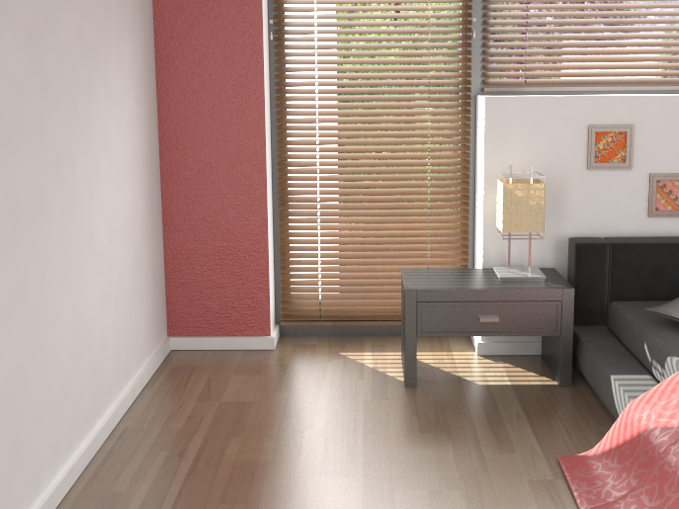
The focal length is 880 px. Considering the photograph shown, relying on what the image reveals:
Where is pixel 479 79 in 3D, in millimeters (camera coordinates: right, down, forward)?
(676, -842, 4179)

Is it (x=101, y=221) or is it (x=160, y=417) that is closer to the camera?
(x=101, y=221)

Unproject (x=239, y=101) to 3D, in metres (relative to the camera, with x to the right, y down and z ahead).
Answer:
(-0.46, -0.71, 4.03)

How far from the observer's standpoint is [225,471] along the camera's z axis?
9.68 ft

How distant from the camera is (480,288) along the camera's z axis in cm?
363

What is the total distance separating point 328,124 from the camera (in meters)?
4.28

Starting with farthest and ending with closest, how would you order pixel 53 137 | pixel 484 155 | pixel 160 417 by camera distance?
pixel 484 155
pixel 160 417
pixel 53 137

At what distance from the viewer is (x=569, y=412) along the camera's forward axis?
11.2 feet

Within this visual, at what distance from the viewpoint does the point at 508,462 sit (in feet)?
9.80

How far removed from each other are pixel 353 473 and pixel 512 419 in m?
0.75

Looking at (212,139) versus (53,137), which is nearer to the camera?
(53,137)

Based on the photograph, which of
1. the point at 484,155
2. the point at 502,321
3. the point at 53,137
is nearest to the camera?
the point at 53,137

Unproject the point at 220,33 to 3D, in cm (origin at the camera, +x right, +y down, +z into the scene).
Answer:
(-54, -101, 398)

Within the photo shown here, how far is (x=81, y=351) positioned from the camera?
301cm

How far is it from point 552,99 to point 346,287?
136 cm

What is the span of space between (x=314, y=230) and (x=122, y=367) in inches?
48.5

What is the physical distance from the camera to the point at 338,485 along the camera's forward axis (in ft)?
9.31

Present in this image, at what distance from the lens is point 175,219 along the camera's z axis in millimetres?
4152

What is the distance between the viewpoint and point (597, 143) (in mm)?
3913

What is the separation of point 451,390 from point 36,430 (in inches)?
67.5

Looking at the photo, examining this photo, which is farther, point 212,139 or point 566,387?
point 212,139

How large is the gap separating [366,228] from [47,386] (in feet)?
6.47

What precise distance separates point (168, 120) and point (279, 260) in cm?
88
